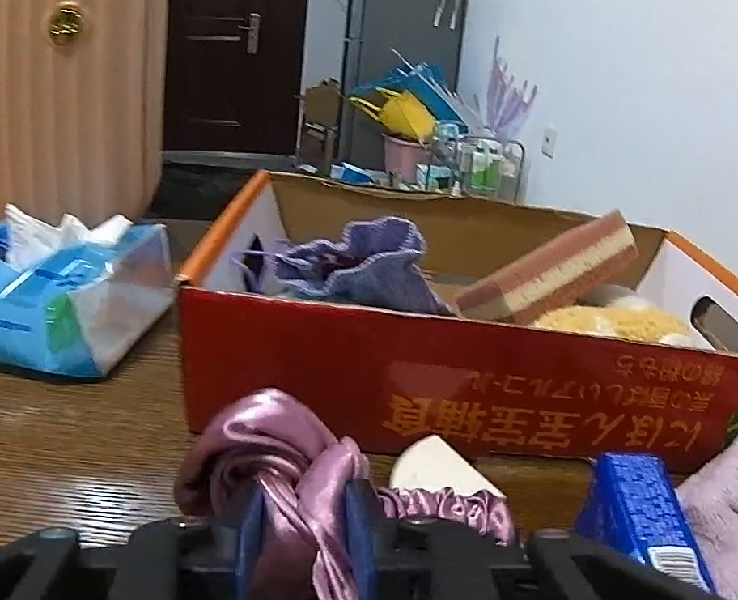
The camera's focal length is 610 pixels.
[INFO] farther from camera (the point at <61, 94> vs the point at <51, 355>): the point at <61, 94>
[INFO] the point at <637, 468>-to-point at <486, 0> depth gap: 217.1 centimeters
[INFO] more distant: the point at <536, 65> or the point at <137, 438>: the point at <536, 65>
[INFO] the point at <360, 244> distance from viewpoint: 28.3 centimeters
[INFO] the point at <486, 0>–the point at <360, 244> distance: 247.5 centimeters
